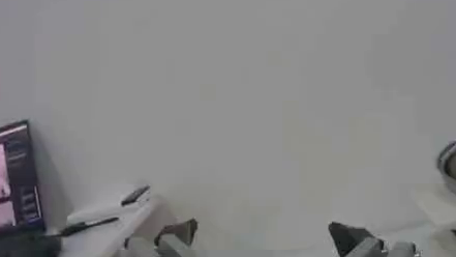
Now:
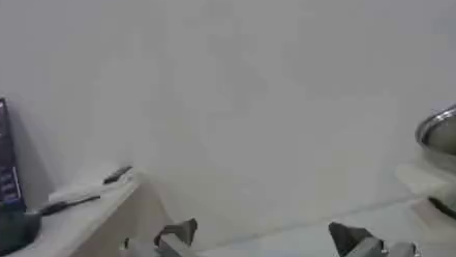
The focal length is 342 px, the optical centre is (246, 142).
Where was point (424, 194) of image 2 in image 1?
[447, 226]
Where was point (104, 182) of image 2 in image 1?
[122, 204]
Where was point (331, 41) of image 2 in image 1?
[347, 66]
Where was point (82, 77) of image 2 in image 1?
[102, 100]
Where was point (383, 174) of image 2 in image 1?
[400, 198]
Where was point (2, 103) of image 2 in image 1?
[26, 124]
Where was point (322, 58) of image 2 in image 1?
[338, 82]
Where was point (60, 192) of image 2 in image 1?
[79, 212]
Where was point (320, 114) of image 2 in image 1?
[336, 137]
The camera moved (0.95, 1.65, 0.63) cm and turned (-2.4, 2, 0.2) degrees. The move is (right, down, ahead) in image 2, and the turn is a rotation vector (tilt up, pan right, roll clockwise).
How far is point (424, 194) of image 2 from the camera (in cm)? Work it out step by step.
Match in image 1: (447, 226)
Lens distortion: small
Corrected for the turn = (447, 226) rotated by (2.4, -2, -0.2) degrees = (430, 209)
Shift in y = 209 − 194 = 15 px
Pixels from centre = 209 − 142 = 67 px
Depth = (focal length × move down − pixels from centre × move ahead) / shift = (342 × 1.65 − 67 × 0.63) / 15 = (564.3 − 42.21) / 15 = 522.09 / 15 = 34.8 cm
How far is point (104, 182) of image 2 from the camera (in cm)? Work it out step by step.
Match in image 1: (122, 204)
Lens distortion: small
Corrected for the turn = (122, 204) rotated by (2.4, -2, -0.2) degrees = (109, 190)
Shift in y = 190 − 182 = 8 px, too small to triangulate
Depth by eye ≈ 69.6 cm
